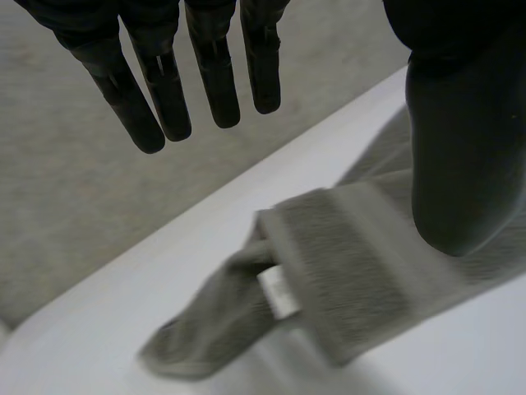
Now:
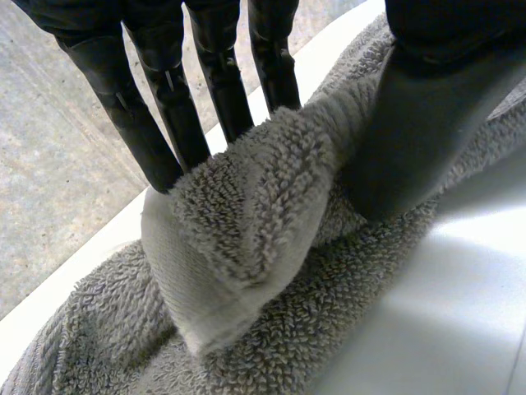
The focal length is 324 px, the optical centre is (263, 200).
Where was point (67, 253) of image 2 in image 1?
[187, 206]
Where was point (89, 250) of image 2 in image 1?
[204, 206]
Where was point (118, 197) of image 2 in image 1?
[225, 175]
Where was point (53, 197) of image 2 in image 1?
[186, 167]
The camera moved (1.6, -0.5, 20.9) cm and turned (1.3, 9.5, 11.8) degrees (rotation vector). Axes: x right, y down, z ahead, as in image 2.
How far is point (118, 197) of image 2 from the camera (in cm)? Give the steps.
In image 1: (225, 175)
Lens distortion: small
Corrected for the turn = (225, 175) rotated by (-1.3, -9.5, -11.8) degrees = (166, 196)
Disparity in x = 166 - 118 = 48 px
Pixels from centre = 166 - 263 = -97 px
Depth = (focal length * move right - pixels from centre * move ahead) / disparity = (324 * 1.6 - (-97) * 20.9) / 48 = (518.4 - (-2027.3)) / 48 = 2545.7 / 48 = 53.0 cm
